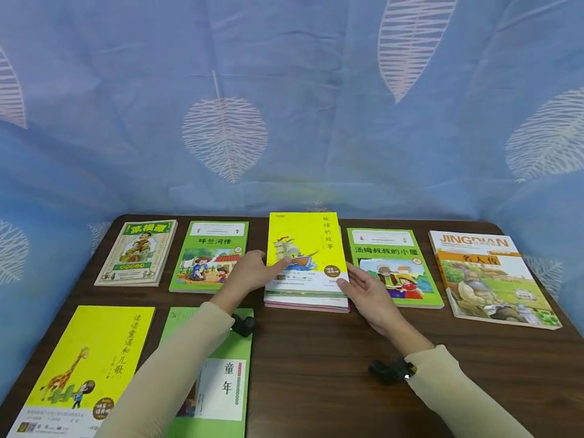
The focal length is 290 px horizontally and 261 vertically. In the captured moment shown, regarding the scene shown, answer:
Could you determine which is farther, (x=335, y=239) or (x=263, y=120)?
(x=335, y=239)

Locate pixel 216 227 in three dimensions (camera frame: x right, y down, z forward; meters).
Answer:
(-0.192, 0.024, 0.724)

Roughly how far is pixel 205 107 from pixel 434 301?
594 mm

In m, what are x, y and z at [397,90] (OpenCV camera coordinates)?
(0.164, -0.223, 0.482)

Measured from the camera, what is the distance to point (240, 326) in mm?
469

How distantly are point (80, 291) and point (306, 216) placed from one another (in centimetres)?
54.7

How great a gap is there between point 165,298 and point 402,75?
612mm

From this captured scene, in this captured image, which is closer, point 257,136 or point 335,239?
point 257,136

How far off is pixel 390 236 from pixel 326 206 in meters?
0.169

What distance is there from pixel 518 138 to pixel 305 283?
19.76 inches

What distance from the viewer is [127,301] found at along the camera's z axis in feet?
1.851

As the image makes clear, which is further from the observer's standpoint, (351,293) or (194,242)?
(194,242)

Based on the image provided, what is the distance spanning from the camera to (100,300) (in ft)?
1.841

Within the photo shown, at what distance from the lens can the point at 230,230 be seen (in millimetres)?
717

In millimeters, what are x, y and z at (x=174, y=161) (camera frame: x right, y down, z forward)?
(-249, -136, 588)

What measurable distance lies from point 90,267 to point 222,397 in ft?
1.453

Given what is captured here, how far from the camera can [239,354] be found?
1.618 ft

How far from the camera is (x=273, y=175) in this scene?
0.662 meters

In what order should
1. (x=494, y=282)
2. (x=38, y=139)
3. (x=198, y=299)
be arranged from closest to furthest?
1. (x=38, y=139)
2. (x=198, y=299)
3. (x=494, y=282)

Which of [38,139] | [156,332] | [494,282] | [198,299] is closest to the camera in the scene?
[38,139]

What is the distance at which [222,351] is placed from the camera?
1.633 feet

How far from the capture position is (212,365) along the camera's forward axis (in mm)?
481

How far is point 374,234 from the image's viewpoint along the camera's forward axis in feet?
2.416
